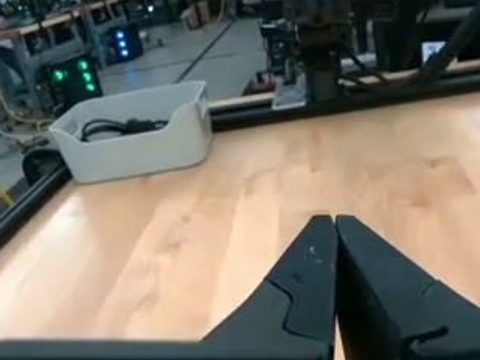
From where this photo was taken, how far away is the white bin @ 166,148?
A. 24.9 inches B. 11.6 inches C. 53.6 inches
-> A
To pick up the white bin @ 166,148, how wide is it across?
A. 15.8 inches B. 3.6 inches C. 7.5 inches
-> C
